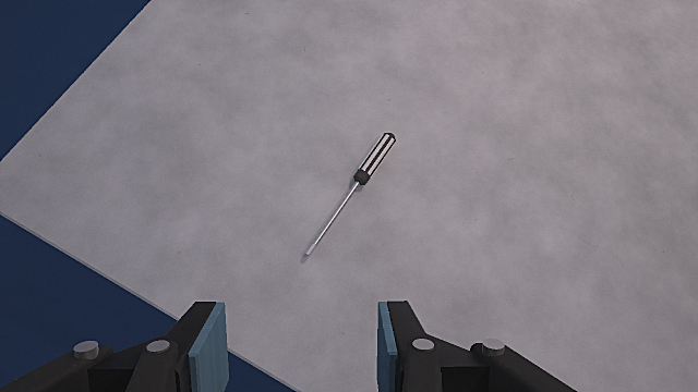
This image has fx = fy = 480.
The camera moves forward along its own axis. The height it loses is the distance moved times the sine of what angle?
Approx. 70 degrees.
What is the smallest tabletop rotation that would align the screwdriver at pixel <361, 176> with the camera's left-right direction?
Approx. 57 degrees.
